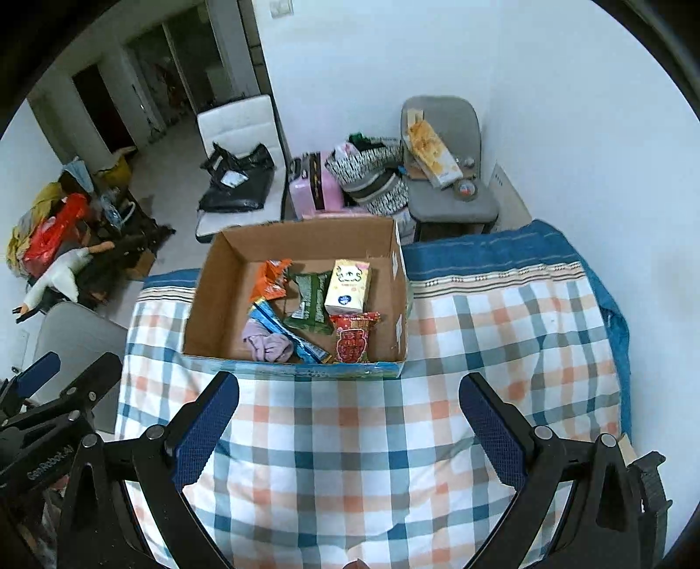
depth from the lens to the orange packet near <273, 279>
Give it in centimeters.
~49.5 cm.

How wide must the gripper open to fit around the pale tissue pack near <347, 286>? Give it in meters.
~0.065 m.

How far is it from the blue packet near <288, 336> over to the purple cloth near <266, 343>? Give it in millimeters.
~41 mm.

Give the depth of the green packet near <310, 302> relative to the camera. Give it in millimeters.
~447 mm.

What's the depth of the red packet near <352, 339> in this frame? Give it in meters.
~0.421 m.

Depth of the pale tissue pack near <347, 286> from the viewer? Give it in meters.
~0.448 m.

